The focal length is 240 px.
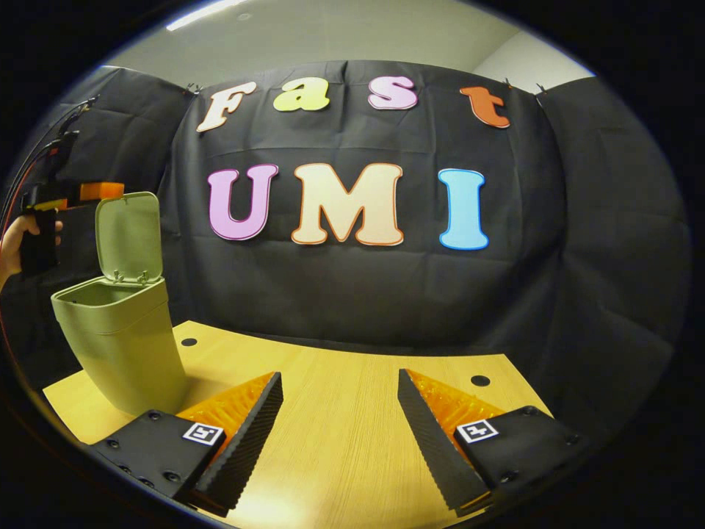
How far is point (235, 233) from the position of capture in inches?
31.13

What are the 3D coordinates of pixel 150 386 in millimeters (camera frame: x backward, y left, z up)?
(-233, 324, -214)

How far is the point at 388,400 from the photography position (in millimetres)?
432

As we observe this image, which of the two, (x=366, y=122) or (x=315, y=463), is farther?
(x=366, y=122)

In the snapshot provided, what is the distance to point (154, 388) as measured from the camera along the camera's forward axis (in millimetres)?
242

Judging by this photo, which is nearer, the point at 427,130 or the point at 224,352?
the point at 224,352

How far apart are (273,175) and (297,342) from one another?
0.691 m

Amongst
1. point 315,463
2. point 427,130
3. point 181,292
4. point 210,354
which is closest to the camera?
point 315,463

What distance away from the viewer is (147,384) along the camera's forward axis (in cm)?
22.5

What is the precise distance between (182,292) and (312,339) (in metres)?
0.626

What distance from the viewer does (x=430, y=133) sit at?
720 mm

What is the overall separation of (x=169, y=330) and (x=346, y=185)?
2.227 feet

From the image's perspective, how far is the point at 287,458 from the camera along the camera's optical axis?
0.814 feet

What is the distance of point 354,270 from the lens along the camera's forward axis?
76.9 centimetres

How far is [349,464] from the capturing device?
24.7 cm

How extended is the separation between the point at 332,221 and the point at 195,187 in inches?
24.09

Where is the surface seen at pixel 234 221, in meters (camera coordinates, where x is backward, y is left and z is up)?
(-0.787, 0.418, 0.186)

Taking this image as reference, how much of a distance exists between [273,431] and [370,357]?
0.374 meters

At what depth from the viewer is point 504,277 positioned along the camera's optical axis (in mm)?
722

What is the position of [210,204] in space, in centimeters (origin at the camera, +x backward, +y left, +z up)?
(-79.0, 53.6, 27.7)

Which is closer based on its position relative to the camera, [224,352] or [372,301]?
[224,352]

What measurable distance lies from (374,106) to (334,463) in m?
1.156

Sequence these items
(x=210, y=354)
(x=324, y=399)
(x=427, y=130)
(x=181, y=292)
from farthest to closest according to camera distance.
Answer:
(x=181, y=292), (x=427, y=130), (x=210, y=354), (x=324, y=399)
